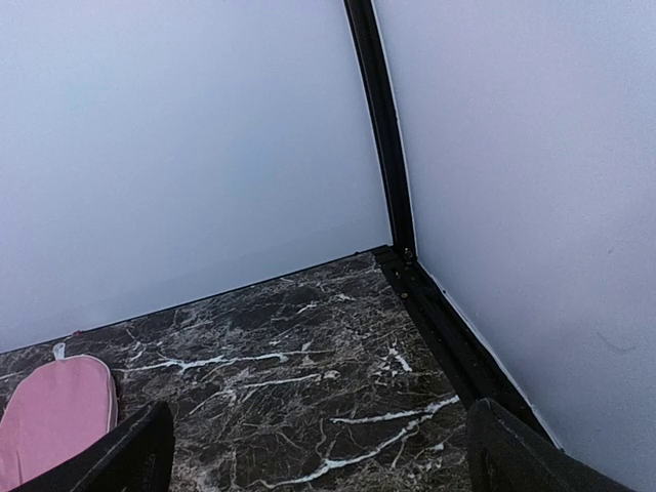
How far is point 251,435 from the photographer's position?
11.69 inches

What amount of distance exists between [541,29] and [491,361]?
12.59 inches

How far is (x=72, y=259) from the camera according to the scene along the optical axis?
1.647 ft

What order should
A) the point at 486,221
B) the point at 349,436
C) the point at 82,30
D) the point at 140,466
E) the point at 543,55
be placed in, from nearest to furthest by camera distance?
1. the point at 140,466
2. the point at 543,55
3. the point at 349,436
4. the point at 486,221
5. the point at 82,30

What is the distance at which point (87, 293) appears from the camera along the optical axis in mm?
533

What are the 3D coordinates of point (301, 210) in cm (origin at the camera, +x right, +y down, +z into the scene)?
(-2.6, -5.5, 53.8)

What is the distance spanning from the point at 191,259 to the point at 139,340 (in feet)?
0.504

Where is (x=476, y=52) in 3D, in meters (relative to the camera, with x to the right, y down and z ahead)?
(0.130, -0.160, 0.240)

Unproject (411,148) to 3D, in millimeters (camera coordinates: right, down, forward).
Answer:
(126, -134, 453)

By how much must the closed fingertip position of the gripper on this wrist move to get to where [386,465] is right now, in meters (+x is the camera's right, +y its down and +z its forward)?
(0.054, 0.124, 0.148)

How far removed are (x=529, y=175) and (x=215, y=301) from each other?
0.451m

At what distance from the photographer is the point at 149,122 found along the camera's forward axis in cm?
44.2

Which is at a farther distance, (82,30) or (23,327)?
(23,327)

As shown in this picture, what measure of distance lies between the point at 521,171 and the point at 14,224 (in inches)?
28.46

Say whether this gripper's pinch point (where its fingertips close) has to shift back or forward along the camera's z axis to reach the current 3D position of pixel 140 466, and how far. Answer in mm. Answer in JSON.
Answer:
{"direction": "back", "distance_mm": 19}

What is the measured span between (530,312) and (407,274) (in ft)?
0.774

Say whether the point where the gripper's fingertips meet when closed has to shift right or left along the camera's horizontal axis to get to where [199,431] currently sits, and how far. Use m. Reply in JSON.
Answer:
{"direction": "left", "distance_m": 0.122}

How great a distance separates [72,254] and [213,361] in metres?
0.332

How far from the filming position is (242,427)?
1.005ft

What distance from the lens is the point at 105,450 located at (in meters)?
0.063

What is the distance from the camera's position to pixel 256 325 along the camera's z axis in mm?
449

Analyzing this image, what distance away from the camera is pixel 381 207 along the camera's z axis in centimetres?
55.9

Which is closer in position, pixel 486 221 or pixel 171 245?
pixel 486 221

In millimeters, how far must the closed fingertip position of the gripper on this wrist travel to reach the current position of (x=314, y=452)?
216

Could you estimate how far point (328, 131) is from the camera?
0.494 m

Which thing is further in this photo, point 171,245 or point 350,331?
point 171,245

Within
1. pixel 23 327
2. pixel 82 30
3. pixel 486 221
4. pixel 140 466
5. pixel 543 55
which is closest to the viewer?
pixel 140 466
